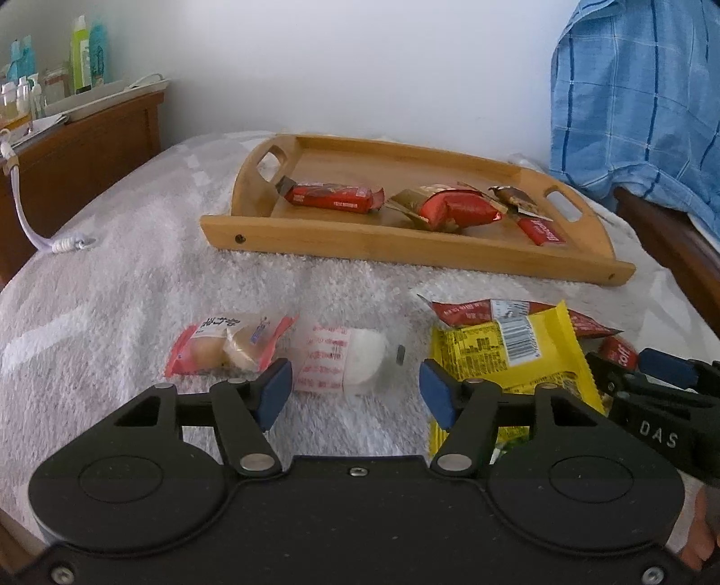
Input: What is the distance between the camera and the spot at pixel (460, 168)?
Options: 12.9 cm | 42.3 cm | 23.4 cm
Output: 42.3 cm
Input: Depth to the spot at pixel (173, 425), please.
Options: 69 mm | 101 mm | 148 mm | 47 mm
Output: 69 mm
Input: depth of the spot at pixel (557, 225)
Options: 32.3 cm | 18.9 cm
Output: 32.3 cm
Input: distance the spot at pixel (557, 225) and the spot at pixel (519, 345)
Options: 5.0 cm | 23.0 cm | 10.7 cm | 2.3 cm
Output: 23.0 cm
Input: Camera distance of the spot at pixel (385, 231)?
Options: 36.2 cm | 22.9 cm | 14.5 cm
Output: 22.9 cm
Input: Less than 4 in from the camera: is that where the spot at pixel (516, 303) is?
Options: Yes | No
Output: No
